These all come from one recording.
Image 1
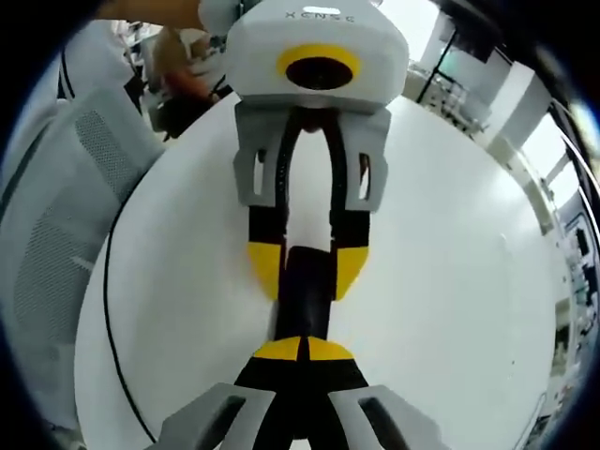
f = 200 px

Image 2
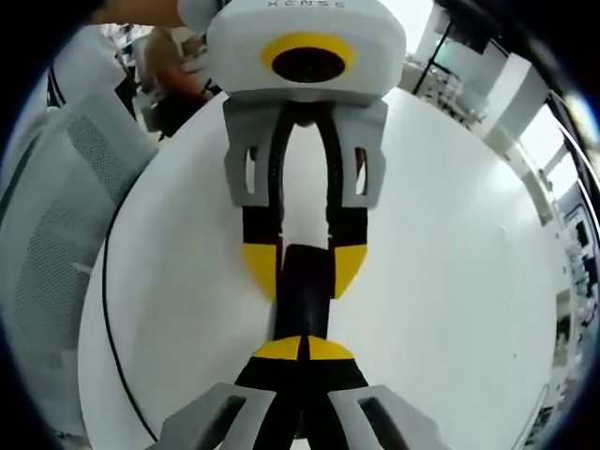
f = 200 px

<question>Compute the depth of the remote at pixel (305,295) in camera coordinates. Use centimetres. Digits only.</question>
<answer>13.4</answer>
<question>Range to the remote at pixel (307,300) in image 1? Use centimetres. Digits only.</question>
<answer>13.5</answer>
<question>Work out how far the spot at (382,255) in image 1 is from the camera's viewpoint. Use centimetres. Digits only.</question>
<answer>18.0</answer>
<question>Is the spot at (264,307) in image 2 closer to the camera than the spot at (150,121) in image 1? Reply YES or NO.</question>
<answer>YES.</answer>
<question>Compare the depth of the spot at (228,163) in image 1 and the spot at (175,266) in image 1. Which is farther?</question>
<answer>spot at (228,163) in image 1</answer>
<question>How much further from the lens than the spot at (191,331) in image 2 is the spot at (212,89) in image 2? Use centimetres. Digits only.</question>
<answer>47.1</answer>
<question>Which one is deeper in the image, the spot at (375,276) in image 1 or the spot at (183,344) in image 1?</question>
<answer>spot at (375,276) in image 1</answer>
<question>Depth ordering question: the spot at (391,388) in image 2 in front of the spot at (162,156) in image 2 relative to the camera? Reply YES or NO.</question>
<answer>YES.</answer>
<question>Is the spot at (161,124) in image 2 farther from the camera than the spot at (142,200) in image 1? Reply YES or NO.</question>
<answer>YES.</answer>
